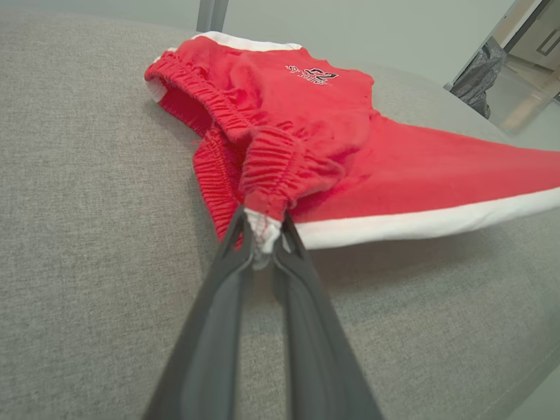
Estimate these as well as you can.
distant one of the spot at pixel (471, 26), the spot at pixel (24, 248) - the spot at pixel (471, 26)
the spot at pixel (134, 280) range from camera - 13.0 centimeters
camera depth of the spot at pixel (238, 135) - 15.9 centimeters
depth to the spot at pixel (523, 78) - 340.5 centimeters
the spot at pixel (247, 18) depth estimate - 64.0 centimeters
the spot at pixel (96, 206) observed depth - 14.1 centimeters
dist the spot at pixel (24, 248) to the spot at pixel (238, 135) - 11.7 centimeters
